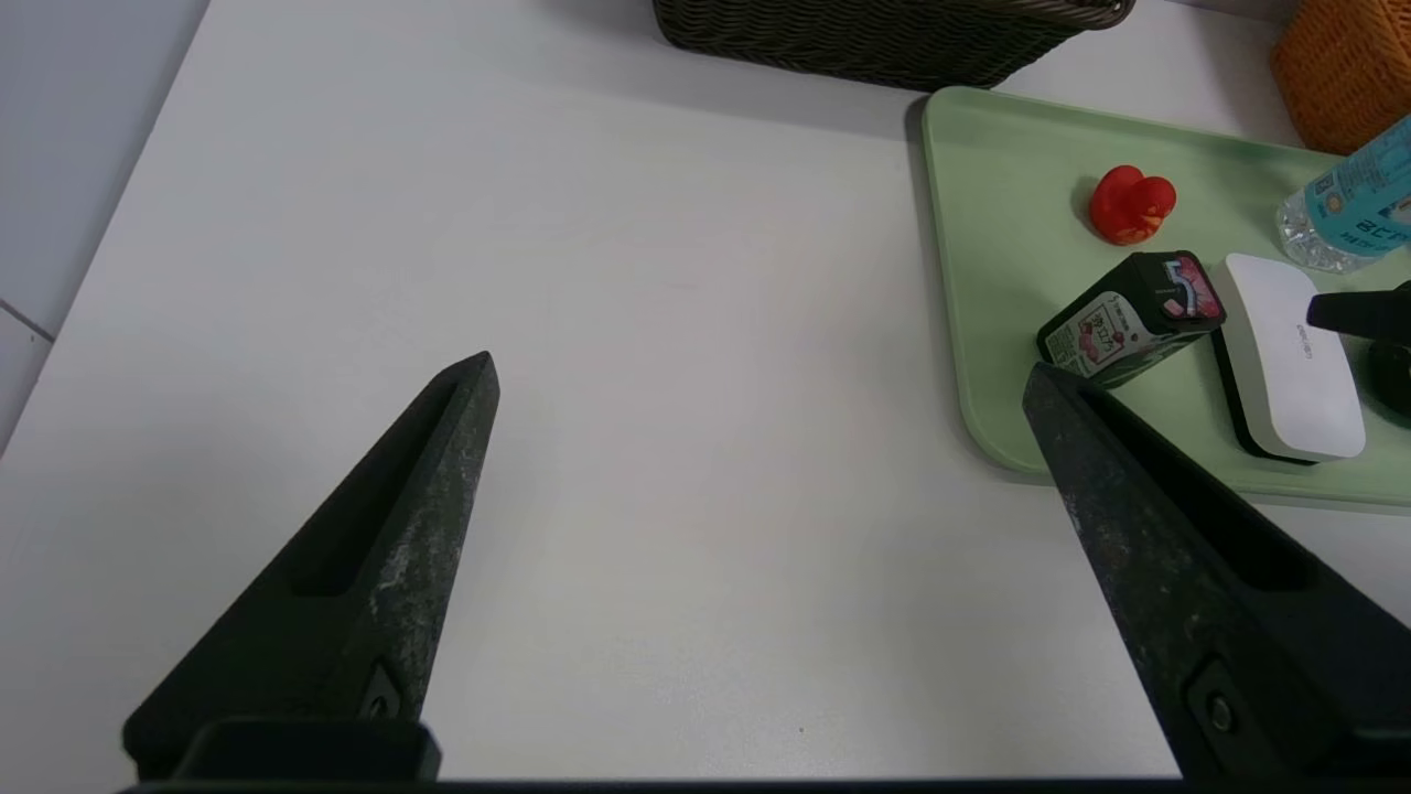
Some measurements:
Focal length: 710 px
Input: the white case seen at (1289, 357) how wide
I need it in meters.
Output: 0.065m.
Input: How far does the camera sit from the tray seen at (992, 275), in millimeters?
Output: 418mm.
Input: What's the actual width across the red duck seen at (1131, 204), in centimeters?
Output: 4.4cm.
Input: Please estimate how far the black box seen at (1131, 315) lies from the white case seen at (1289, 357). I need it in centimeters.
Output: 13.7cm.
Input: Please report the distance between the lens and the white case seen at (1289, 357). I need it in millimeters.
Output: 393mm.
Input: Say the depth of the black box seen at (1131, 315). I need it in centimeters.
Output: 33.6cm.
